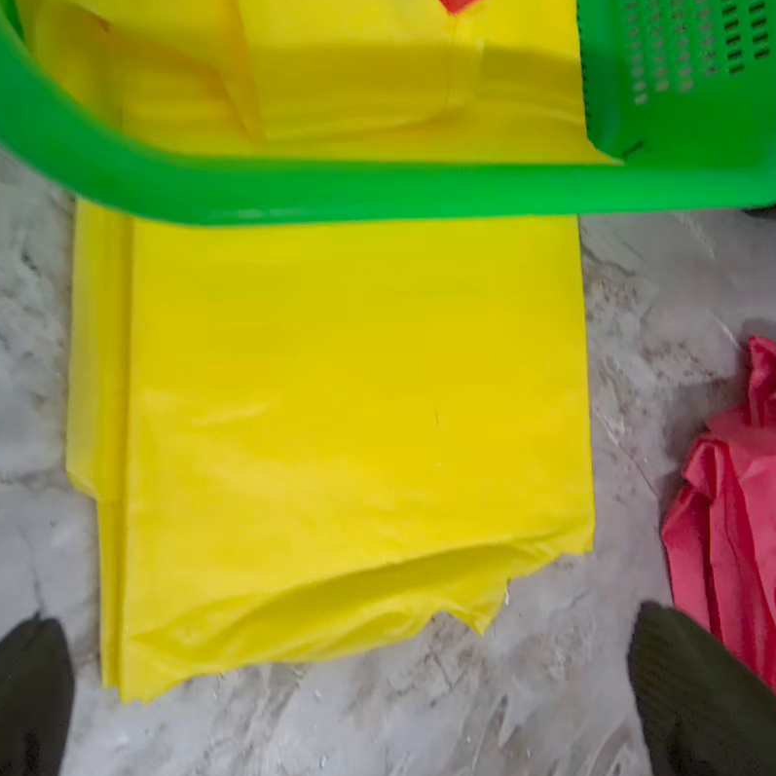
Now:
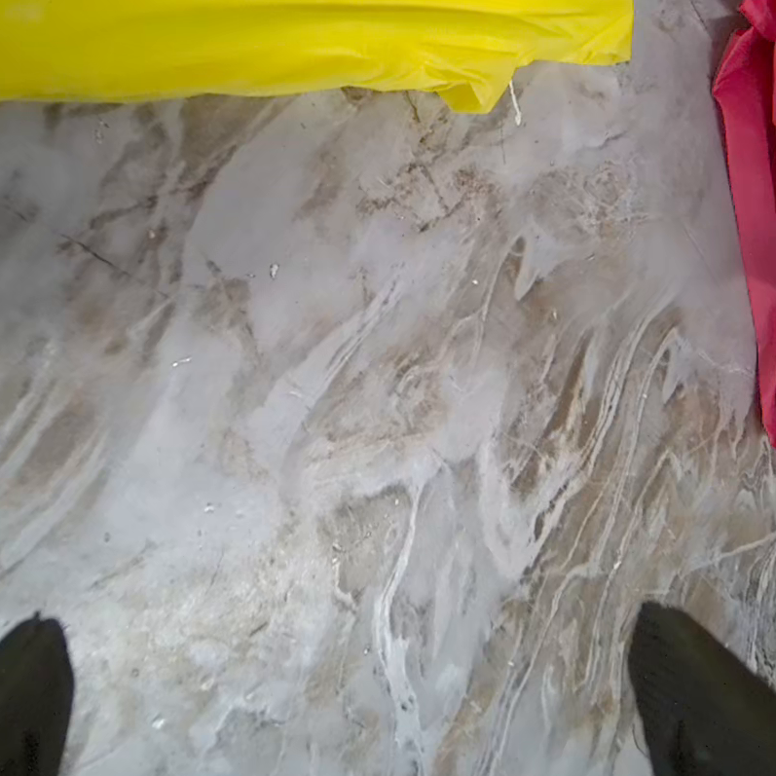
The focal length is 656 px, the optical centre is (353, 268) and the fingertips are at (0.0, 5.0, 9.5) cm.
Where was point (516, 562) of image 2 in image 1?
out of view
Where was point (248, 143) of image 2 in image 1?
[313, 668]
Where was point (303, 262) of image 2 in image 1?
[344, 751]
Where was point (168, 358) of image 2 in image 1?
out of view
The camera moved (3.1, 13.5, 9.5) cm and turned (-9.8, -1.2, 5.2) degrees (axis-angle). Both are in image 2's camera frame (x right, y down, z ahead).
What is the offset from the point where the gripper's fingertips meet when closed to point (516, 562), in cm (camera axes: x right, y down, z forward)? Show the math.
In image 1: out of view, so can't triangulate
Depth by eye ≈ 23.8 cm
Right of the camera ≈ 5.9 cm
Down from the camera ≈ 9.9 cm
From the fingertips = (right, down, depth) − fingertips = (5.9, 9.9, 23.8) − (0.0, 5.0, 9.5) = (5.9, 4.9, 14.3) cm
Would closing now pinch that exact spot? no
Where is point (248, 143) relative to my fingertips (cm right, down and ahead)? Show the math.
In image 1: (313, 668)
Lens distortion: small, but non-square pixels can throw off triangulation
Depth by eye ≈ 18.5 cm
Right of the camera ≈ -3.0 cm
Down from the camera ≈ -3.3 cm
From the fingertips = (right, down, depth) − fingertips = (-3.0, -3.3, 18.5) − (0.0, 5.0, 9.5) = (-3.0, -8.3, 9.0) cm
Would closing now pinch that exact spot? no
